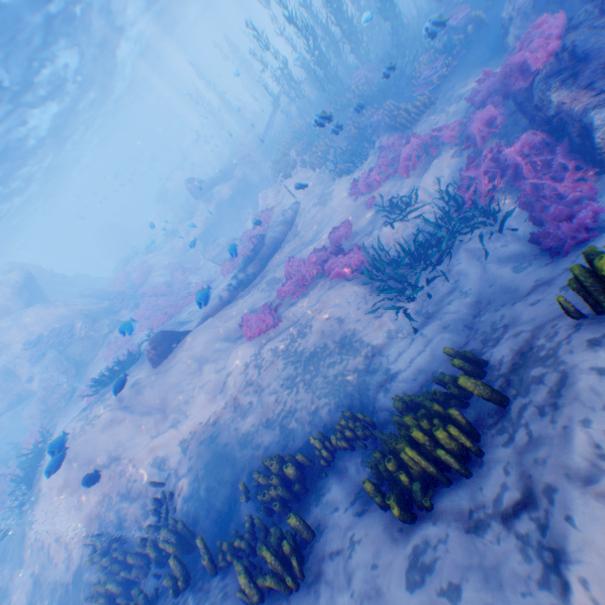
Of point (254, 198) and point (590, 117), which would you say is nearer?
point (590, 117)

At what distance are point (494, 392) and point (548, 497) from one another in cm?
138

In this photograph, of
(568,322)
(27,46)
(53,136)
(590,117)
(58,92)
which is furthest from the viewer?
(53,136)

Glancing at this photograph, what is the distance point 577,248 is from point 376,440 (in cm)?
511

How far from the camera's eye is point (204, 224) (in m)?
27.0

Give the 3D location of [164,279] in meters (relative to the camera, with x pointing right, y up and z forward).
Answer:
(-10.88, 1.83, 23.94)

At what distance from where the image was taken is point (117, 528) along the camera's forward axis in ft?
27.3

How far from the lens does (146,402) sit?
10.1 m

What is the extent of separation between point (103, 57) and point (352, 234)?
26577mm

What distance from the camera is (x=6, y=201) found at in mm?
27641

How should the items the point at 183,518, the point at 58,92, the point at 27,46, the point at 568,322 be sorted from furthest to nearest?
the point at 58,92
the point at 27,46
the point at 183,518
the point at 568,322

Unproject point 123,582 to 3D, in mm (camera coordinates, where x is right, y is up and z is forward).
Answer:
(-4104, -6421, 6930)

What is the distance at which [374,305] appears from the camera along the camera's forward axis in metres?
8.56

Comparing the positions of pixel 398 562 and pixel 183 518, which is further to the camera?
pixel 183 518

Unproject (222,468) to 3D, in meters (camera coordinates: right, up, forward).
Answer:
(-2.02, -4.20, 7.66)

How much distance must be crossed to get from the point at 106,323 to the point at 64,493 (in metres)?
12.6

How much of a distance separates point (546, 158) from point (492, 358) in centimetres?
526

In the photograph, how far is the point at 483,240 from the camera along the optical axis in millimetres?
7574

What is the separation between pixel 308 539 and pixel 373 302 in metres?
5.41

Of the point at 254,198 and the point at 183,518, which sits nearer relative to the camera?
the point at 183,518

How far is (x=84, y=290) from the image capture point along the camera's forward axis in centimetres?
2556

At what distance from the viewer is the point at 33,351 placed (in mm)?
19672

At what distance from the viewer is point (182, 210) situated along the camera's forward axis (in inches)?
1288
